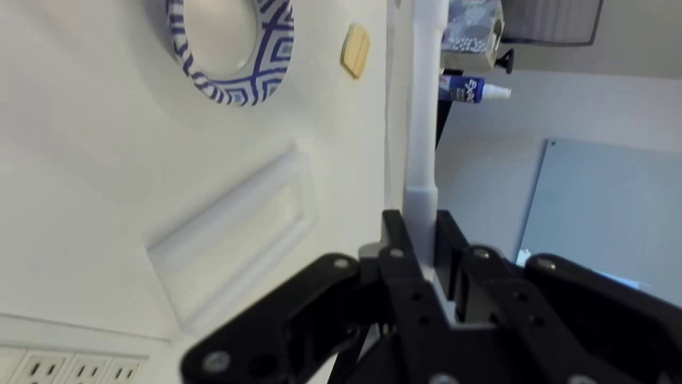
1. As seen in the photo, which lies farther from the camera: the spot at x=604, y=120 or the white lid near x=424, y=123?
the spot at x=604, y=120
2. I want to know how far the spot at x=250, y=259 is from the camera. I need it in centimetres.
50.5cm
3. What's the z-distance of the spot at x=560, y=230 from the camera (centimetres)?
291.7cm
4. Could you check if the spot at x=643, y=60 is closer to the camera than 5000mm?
yes
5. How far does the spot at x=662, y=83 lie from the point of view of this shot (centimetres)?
296.2cm
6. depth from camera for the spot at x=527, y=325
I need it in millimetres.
87mm
